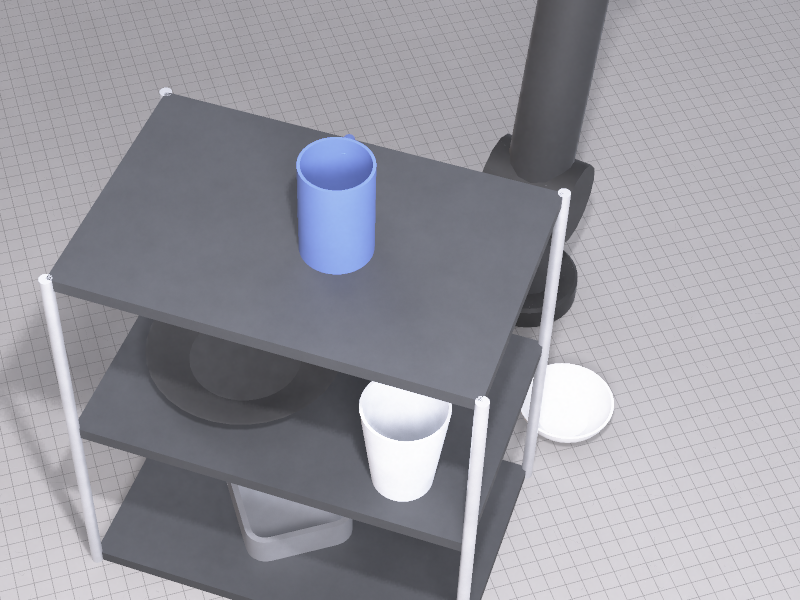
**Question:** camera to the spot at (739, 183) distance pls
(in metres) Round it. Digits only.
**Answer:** 2.4

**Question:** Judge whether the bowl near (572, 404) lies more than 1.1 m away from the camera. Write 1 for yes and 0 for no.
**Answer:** 1

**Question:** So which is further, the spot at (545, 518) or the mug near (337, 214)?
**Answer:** spot at (545, 518)

